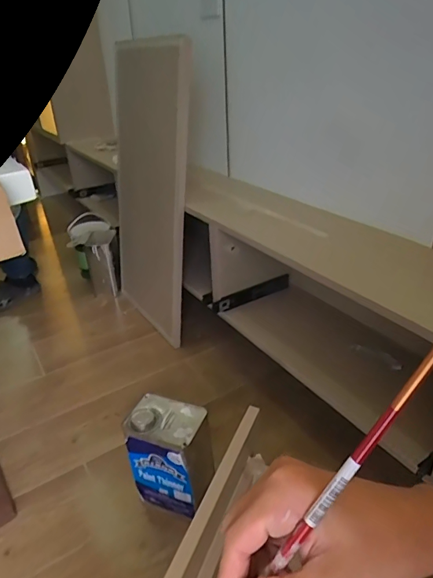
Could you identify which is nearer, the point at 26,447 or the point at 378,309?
the point at 378,309

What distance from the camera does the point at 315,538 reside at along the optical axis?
9.38 inches

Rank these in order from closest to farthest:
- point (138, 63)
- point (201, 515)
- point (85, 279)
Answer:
point (201, 515) → point (138, 63) → point (85, 279)

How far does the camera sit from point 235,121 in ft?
4.22

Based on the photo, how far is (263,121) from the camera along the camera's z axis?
120.6 cm

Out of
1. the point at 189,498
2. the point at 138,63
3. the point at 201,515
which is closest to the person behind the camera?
the point at 201,515

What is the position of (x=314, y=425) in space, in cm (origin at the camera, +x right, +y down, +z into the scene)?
(27.0, 37.7, 117.3)

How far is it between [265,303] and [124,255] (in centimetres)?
63.4

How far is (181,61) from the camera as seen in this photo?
3.579 ft

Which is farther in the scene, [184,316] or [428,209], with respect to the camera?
[184,316]

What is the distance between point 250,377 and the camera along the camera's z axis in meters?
1.30

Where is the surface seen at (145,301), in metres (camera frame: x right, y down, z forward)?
(-0.257, 0.045, 1.537)

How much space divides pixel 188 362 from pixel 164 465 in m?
0.52

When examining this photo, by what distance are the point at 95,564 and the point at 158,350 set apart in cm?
67.7

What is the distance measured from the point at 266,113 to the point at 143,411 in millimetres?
853

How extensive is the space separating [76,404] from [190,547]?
0.73 metres

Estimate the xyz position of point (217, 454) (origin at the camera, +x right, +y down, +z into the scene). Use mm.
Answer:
(4, 436, 1121)

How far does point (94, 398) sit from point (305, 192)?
2.868ft

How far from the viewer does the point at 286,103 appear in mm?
1075

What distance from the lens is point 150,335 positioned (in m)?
1.50

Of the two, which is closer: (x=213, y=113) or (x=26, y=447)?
(x=26, y=447)

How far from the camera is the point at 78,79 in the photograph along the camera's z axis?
2003mm

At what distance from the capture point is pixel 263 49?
105.0 centimetres
